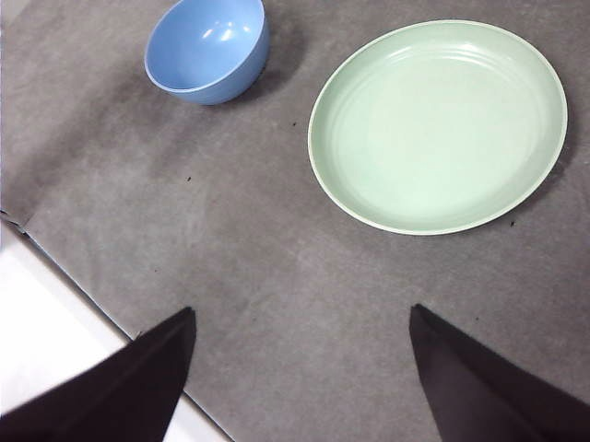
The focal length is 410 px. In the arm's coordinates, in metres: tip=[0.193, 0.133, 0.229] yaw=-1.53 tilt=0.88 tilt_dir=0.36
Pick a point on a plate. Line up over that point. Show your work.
Plate: pixel (438, 124)
Spot straight below the gripper: (404, 380)
Offset right in the image ≈ 0.050 m
Offset up in the image ≈ 0.206 m
Image right, in the arm's axes = (cos(yaw), sin(yaw)) = (cos(-1.53), sin(-1.53)) = (0.041, -0.999)
Image up, in the arm's axes = (-sin(yaw), cos(yaw)) = (0.999, 0.041)
Move = offset right * image right + offset up * image up = 0.050 * (0.041, -0.999) + 0.206 * (0.999, 0.041) = (0.208, -0.042) m
Goal = tip + move = (0.193, 0.133) + (0.208, -0.042) = (0.401, 0.091) m
Length of the move = sqrt(0.208^2 + (-0.042)^2) = 0.212 m
Lined up before moving (within 0.02 m)? 0.212 >= 0.02, so no
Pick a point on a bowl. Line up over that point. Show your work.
Bowl: pixel (209, 48)
Spot straight below the gripper: (404, 380)
Offset right in the image ≈ -0.182 m
Offset up in the image ≈ 0.361 m
Image right, in the arm's axes = (cos(yaw), sin(yaw)) = (cos(-1.53), sin(-1.53)) = (0.041, -0.999)
Image up, in the arm's axes = (-sin(yaw), cos(yaw)) = (0.999, 0.041)
Move = offset right * image right + offset up * image up = -0.182 * (0.041, -0.999) + 0.361 * (0.999, 0.041) = (0.353, 0.197) m
Goal = tip + move = (0.193, 0.133) + (0.353, 0.197) = (0.546, 0.330) m
Length of the move = sqrt(0.353^2 + 0.197^2) = 0.404 m
Lined up before moving (within 0.02 m)? 0.404 >= 0.02, so no
